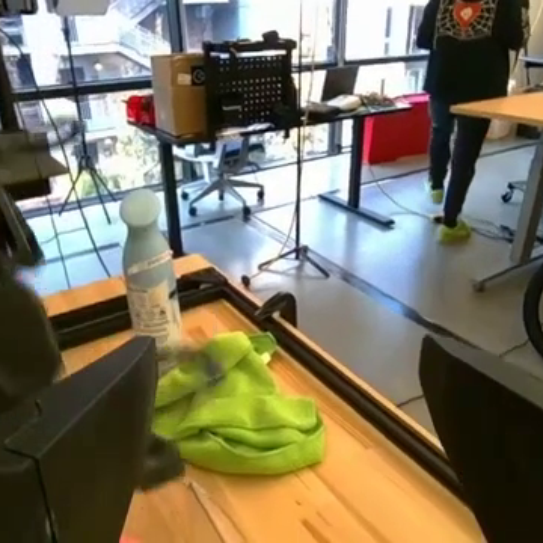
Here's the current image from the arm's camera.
I'm trying to aim at the green towel located at (245, 430) — tell me the sideways and up/down shift. Use m. Answer: The offset is 0.016 meters left and 0.280 meters down.
Determine the axial distance between the fingertips and the green towel located at (245, 430). Use m. Answer: I'd say 0.324 meters.
